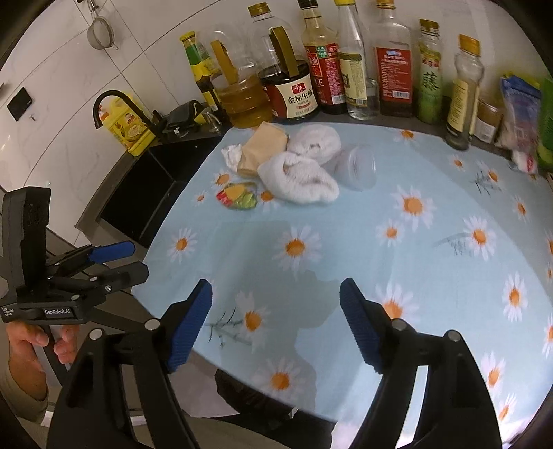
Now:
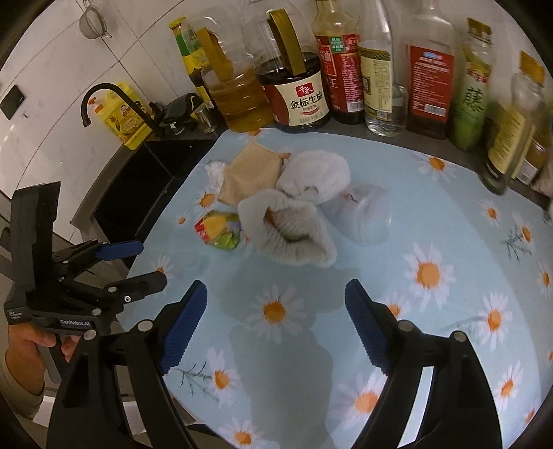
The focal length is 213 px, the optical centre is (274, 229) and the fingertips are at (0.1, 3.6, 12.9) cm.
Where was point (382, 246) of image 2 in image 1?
[372, 189]
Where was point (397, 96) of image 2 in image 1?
[370, 87]
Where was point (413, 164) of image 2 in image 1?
[388, 136]
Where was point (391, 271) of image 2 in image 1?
[383, 205]
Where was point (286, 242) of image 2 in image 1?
[301, 185]
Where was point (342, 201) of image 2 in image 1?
[337, 158]
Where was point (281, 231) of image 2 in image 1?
[296, 178]
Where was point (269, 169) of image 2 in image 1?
[278, 143]
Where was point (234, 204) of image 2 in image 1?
[253, 171]
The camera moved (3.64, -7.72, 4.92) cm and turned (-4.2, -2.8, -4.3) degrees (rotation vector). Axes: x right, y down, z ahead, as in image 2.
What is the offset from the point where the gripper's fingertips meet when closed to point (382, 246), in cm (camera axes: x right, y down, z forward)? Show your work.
Same point in image 1: (372, 189)
Lens distortion: too large to triangulate
Depth by eye ≈ 19.7 cm
Right of the camera ≈ 11.1 cm
Down from the camera ≈ 1.8 cm
Offset = (right, down, depth) − fingertips = (11.1, 1.8, 19.7) − (0.1, 3.6, 12.9) = (11.0, -1.8, 6.8) cm
Between the fingers? no
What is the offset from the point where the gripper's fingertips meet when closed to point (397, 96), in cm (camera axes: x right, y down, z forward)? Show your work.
Same point in image 1: (370, 87)
Lens distortion: too large to triangulate
Depth by eye ≈ 19.4 cm
Right of the camera ≈ 15.6 cm
Down from the camera ≈ -16.7 cm
Offset = (right, down, depth) − fingertips = (15.6, -16.7, 19.4) − (0.1, 3.6, 12.9) = (15.5, -20.3, 6.5) cm
Between the fingers? no
